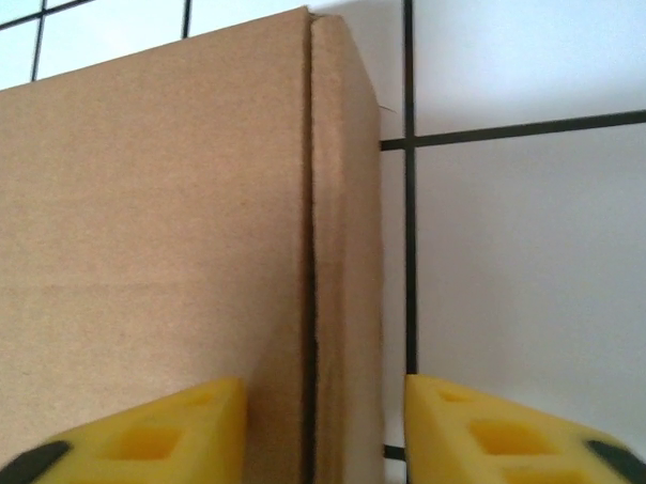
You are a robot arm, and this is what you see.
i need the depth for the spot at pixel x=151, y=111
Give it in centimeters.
11.6
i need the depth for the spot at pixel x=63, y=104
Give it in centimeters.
13.0
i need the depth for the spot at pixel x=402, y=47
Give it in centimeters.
15.0
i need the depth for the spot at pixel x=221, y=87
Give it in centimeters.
10.8
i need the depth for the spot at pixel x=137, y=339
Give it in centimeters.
10.8
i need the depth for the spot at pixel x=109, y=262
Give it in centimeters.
11.5
